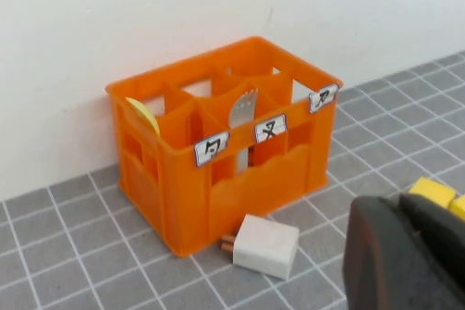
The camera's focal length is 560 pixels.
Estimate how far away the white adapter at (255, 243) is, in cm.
52.7
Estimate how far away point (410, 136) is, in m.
0.70
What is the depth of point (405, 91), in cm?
78.9
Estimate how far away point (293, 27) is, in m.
0.70
